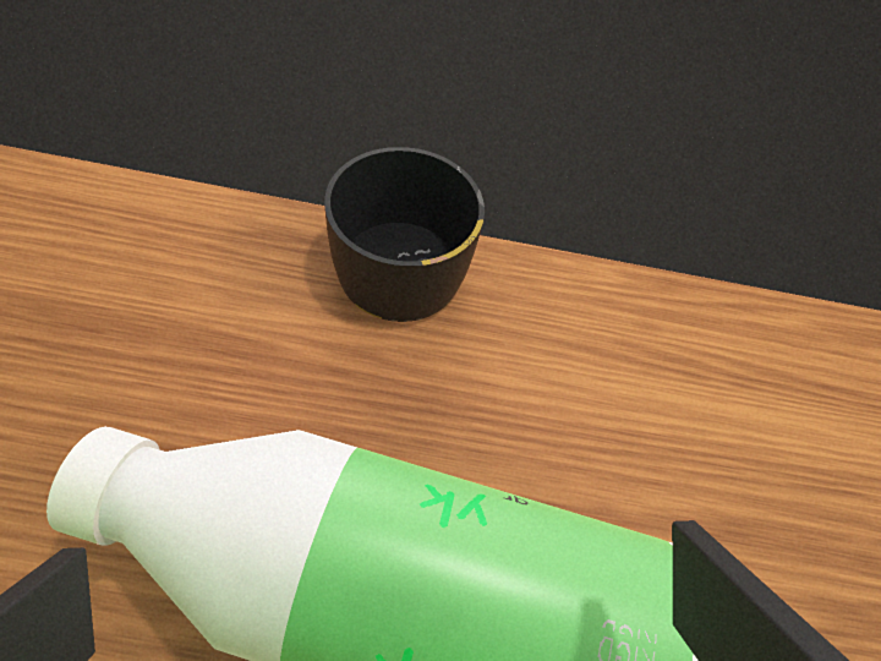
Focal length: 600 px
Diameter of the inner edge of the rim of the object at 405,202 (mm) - 55 mm
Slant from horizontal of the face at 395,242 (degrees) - 0 degrees
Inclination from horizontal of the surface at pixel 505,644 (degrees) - 22 degrees
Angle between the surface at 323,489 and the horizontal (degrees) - 19 degrees
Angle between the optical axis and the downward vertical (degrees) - 32 degrees
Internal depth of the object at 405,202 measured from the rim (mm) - 39 mm
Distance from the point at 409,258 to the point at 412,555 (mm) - 145 mm
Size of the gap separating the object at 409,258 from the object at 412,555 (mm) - 64 mm
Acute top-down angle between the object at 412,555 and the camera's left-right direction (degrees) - 15 degrees
